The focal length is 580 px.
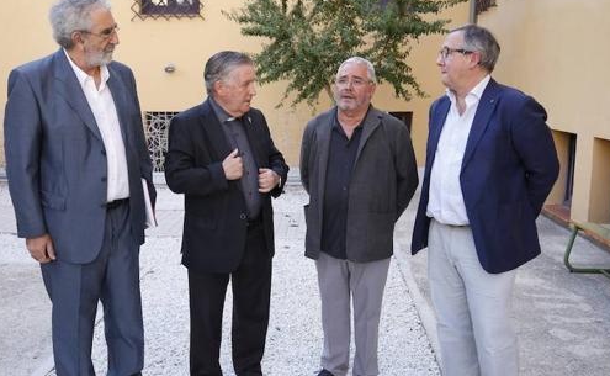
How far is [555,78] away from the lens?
290 inches

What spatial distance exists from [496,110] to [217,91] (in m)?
1.36

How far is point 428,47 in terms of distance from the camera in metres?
9.97

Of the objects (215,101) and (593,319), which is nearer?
(215,101)

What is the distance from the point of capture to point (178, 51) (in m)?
9.87

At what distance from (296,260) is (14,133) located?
3.66 meters

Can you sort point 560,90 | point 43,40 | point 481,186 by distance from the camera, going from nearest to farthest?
point 481,186
point 560,90
point 43,40

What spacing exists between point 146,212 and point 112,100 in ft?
2.04

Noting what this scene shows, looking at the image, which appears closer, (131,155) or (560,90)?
(131,155)

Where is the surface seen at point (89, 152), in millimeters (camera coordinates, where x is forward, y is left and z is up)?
(2744, 1035, 172)

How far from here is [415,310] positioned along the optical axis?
460 cm

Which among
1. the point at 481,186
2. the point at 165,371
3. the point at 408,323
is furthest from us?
the point at 408,323

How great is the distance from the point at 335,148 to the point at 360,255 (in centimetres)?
59

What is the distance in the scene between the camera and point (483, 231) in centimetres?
275

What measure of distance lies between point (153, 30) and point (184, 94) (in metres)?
1.19

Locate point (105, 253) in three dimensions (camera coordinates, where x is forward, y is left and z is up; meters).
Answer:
(2.91, 1.01, -0.33)

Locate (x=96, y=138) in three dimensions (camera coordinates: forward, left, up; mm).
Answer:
(2757, 1004, 238)

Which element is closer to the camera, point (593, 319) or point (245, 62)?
point (245, 62)

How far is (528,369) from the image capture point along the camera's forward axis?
3699mm

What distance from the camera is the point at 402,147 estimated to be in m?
3.21

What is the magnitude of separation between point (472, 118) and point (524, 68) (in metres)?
6.14

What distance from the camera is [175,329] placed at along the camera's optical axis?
4.20 metres

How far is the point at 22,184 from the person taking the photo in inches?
103
